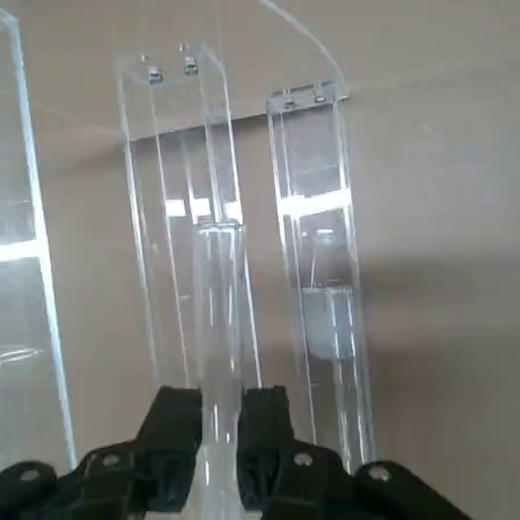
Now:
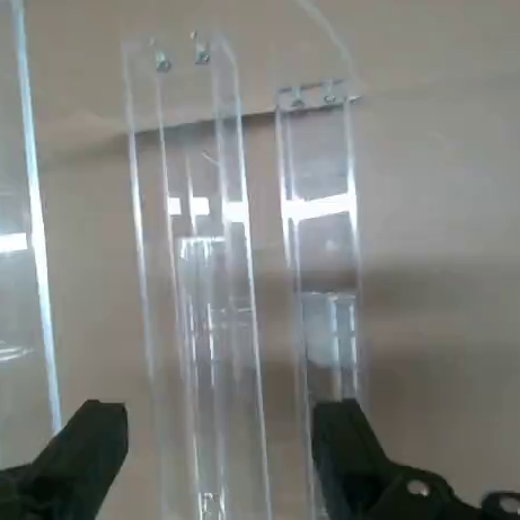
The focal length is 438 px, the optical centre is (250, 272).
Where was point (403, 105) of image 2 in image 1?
[392, 101]
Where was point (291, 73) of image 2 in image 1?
[282, 75]
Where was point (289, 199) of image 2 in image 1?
[284, 197]
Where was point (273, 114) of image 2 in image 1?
[266, 116]
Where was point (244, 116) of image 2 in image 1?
[235, 120]
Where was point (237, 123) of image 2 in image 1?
[229, 127]
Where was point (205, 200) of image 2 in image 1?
[206, 201]
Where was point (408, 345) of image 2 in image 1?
[407, 337]
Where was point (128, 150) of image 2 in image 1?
[124, 157]
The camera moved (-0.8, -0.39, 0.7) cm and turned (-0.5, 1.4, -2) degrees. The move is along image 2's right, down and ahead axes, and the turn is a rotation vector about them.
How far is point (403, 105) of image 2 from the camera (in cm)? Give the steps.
Same point in image 1: (392, 101)
Lens distortion: small
Without the rotation = (392, 101) rotated by (0.5, -1.4, 2) degrees = (387, 103)
Disparity in x = 387 - 403 = -16 px
Pixels from centre = 387 - 250 = 137 px
Depth = (focal length · move right - pixels from centre · move ahead) / disparity = (438 · (-0.8) - 137 · 0.7) / (-16) = (-350.4 - 95.9) / (-16) = -446.3 / (-16) = 27.9 cm
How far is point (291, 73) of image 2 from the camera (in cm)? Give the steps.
Same point in image 1: (282, 75)
Lens distortion: small
Without the rotation = (282, 75) rotated by (0.5, -1.4, 2) degrees = (278, 72)
Disparity in x = 278 - 291 = -13 px
Pixels from centre = 278 - 250 = 28 px
Depth = (focal length · move right - pixels from centre · move ahead) / disparity = (438 · (-0.8) - 28 · 0.7) / (-13) = (-350.4 - 19.6) / (-13) = -370 / (-13) = 28.5 cm
